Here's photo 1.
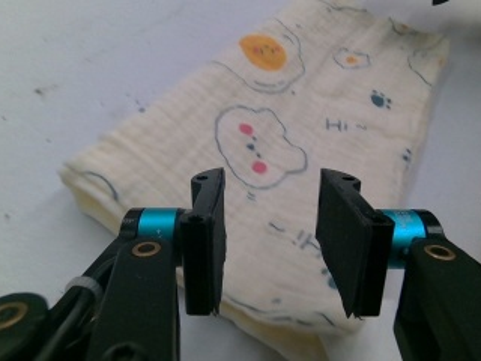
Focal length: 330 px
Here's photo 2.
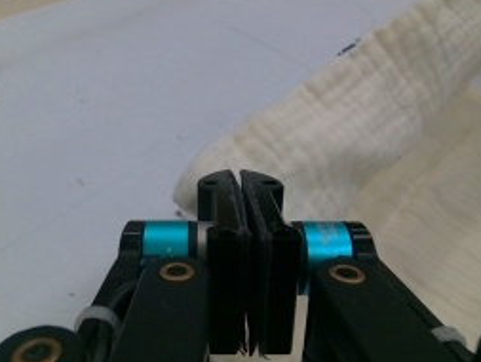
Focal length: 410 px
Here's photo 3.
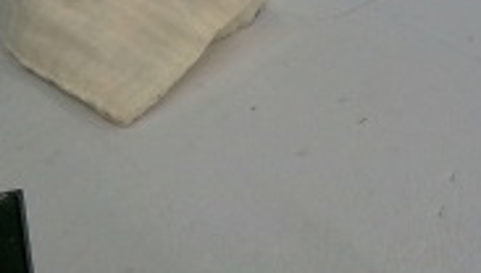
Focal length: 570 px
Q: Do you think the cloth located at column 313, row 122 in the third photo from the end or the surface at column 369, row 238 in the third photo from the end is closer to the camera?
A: Comparing how far the cloth located at column 313, row 122 in the third photo from the end and the surface at column 369, row 238 in the third photo from the end are from the camera, the nearer is the surface at column 369, row 238 in the third photo from the end.
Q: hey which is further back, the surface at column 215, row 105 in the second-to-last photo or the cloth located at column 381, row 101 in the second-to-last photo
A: Of the surface at column 215, row 105 in the second-to-last photo and the cloth located at column 381, row 101 in the second-to-last photo, the one sitting further away is the surface at column 215, row 105 in the second-to-last photo.
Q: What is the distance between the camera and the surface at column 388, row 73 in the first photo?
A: From where the picture was taken, the surface at column 388, row 73 in the first photo is about 26.4 cm away.
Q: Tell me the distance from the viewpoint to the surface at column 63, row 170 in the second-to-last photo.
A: Relative to the camera, the surface at column 63, row 170 in the second-to-last photo sits at a depth of 22.1 cm.
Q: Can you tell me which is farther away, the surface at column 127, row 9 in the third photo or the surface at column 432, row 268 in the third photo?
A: Ranking the surface at column 127, row 9 in the third photo and the surface at column 432, row 268 in the third photo by depth, the farther comes out as the surface at column 127, row 9 in the third photo.
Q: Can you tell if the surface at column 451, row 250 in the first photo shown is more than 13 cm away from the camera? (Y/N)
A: N.
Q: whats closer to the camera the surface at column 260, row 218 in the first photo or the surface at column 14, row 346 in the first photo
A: In the depth comparison of the surface at column 260, row 218 in the first photo and the surface at column 14, row 346 in the first photo, the closer one is the surface at column 14, row 346 in the first photo.
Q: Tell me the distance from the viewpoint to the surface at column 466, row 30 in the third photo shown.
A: The depth at the surface at column 466, row 30 in the third photo shown is 28.6 cm.
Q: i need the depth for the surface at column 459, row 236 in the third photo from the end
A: The camera sees the surface at column 459, row 236 in the third photo from the end at a depth of 17.4 cm.
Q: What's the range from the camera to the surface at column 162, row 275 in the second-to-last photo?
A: From where the picture was taken, the surface at column 162, row 275 in the second-to-last photo is about 7.0 cm away.
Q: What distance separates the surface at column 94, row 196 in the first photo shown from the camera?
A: The surface at column 94, row 196 in the first photo shown lies at roughly 14.8 cm from the camera.
